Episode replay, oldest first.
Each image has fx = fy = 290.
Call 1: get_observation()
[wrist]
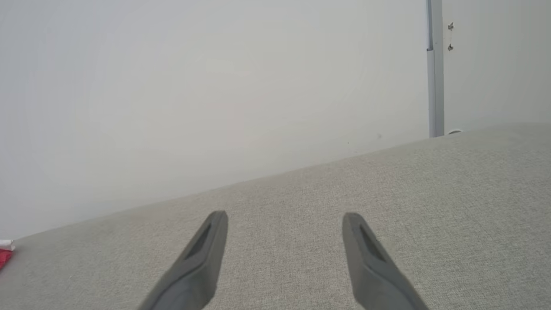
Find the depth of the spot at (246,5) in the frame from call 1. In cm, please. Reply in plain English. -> The spot at (246,5) in the frame from call 1 appears at a camera distance of 51.0cm.
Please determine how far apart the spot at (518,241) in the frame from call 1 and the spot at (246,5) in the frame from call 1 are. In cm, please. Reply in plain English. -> A straight line from the spot at (518,241) in the frame from call 1 to the spot at (246,5) in the frame from call 1 would be 49.5cm long.
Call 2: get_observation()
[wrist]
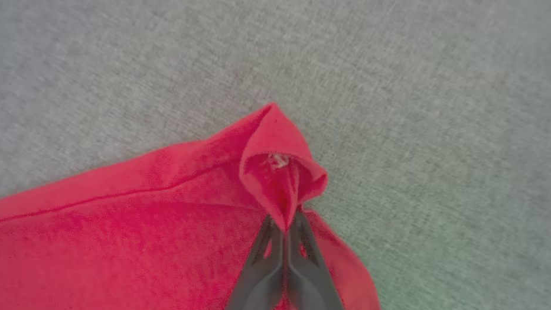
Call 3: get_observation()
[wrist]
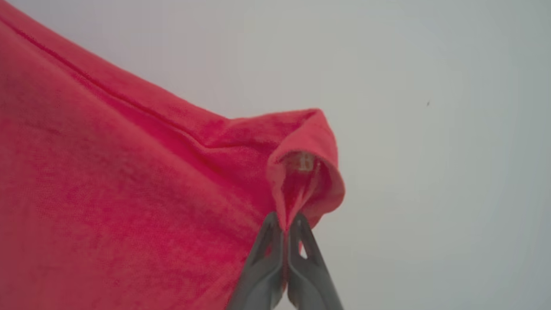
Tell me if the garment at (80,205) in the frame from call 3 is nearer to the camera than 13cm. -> No
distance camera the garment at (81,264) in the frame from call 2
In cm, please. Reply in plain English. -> The camera sees the garment at (81,264) in the frame from call 2 at a depth of 9.3cm.
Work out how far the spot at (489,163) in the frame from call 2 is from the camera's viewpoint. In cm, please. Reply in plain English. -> The image puts the spot at (489,163) in the frame from call 2 at a depth of 9.9cm.
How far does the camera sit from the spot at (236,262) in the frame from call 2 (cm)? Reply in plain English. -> The spot at (236,262) in the frame from call 2 appears at a camera distance of 9.3cm.
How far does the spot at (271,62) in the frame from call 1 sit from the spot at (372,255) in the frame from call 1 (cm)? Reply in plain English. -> Straight-line distance, the spot at (372,255) in the frame from call 1 to the spot at (271,62) in the frame from call 1: 50.5cm.
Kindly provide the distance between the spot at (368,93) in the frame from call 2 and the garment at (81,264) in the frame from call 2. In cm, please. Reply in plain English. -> Going straight from the spot at (368,93) in the frame from call 2 to the garment at (81,264) in the frame from call 2 covers 11.1cm.
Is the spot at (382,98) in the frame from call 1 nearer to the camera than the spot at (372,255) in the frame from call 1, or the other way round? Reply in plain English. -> Between the spot at (372,255) in the frame from call 1 and the spot at (382,98) in the frame from call 1, the one more in the foreground is the spot at (372,255) in the frame from call 1.
